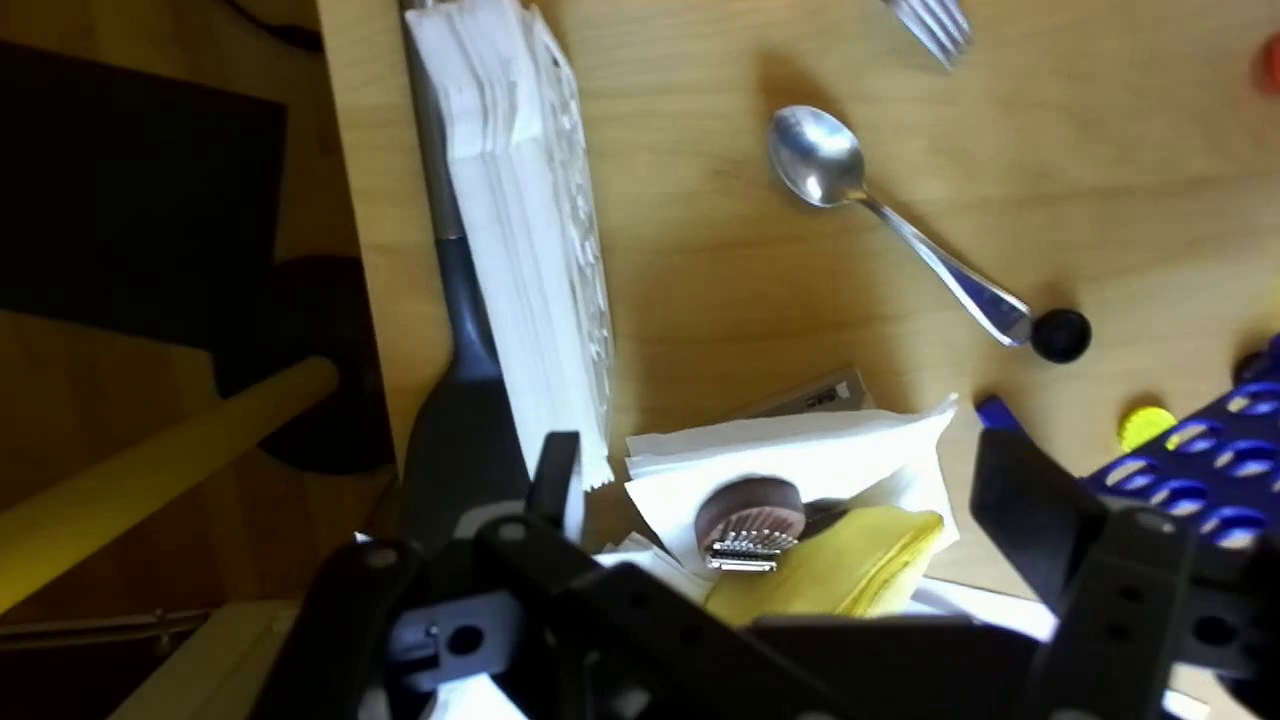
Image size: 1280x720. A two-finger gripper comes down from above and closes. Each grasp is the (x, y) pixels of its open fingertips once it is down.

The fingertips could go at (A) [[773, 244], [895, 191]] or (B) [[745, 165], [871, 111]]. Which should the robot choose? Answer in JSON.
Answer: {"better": "B", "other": "slips"}

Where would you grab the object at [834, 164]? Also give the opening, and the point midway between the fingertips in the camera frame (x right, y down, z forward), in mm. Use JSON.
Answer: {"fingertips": [[756, 183], [875, 137]], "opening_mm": 66, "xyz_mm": [89, -107, 384]}

